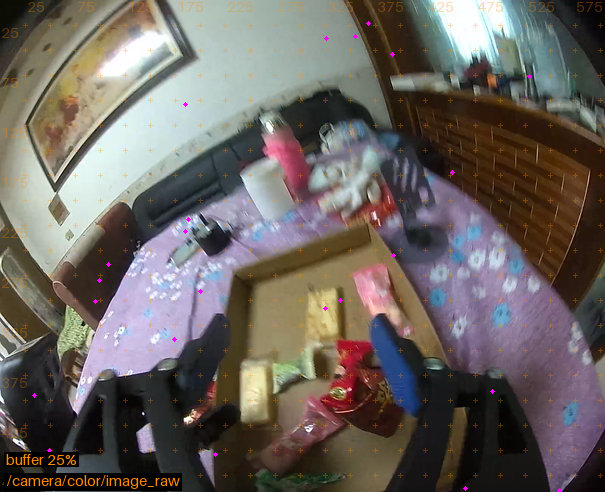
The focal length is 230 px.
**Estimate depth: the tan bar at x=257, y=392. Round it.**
20 cm

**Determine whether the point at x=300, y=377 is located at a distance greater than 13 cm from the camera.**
Yes

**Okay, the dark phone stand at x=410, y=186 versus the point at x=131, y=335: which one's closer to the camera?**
The dark phone stand at x=410, y=186

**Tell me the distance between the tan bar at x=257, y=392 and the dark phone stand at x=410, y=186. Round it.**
28 cm

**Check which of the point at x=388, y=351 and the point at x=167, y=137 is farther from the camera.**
The point at x=167, y=137

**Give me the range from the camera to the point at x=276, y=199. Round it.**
44 cm

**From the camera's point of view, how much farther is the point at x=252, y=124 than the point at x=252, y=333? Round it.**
110 cm

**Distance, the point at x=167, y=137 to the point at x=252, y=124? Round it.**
68 cm

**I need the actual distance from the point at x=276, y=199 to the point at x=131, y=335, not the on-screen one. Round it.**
43 cm

